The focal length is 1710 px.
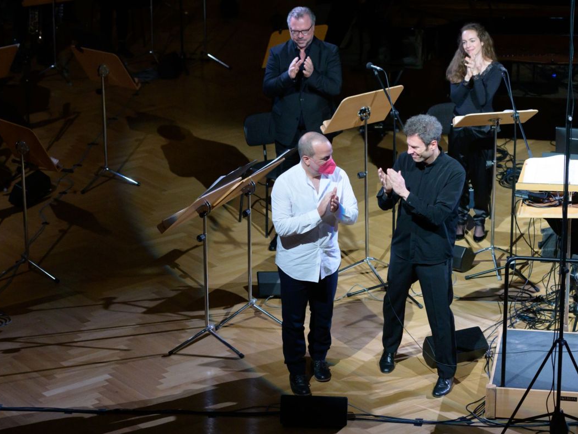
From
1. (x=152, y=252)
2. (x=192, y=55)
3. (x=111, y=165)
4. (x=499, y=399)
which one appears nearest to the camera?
(x=499, y=399)

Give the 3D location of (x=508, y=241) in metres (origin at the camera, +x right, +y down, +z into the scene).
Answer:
(1.71, 0.19, 13.29)

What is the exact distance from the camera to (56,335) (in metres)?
11.0

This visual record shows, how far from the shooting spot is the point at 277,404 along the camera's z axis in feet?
31.0

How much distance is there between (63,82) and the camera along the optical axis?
58.9ft

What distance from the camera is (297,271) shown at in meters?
9.07

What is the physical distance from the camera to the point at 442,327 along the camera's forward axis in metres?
9.35

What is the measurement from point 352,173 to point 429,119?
6318 millimetres

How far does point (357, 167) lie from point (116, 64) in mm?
2642

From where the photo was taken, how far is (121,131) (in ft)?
53.6

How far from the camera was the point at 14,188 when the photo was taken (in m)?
14.3

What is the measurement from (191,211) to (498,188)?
6.21 metres

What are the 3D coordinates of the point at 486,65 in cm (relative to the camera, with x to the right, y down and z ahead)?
(144, -110, 1244)

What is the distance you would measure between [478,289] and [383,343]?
2079 millimetres

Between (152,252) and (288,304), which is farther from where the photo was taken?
(152,252)

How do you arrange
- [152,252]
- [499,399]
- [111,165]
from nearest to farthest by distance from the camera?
[499,399] < [152,252] < [111,165]

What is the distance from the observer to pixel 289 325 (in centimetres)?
931

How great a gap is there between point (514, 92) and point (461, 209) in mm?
2496

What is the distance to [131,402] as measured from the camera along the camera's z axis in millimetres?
9515

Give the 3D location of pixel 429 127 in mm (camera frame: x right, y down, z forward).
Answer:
(733, -467, 8916)

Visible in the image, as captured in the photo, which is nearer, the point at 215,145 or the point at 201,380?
the point at 201,380

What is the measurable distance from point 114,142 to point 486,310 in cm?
562

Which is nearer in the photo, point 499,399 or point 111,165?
point 499,399
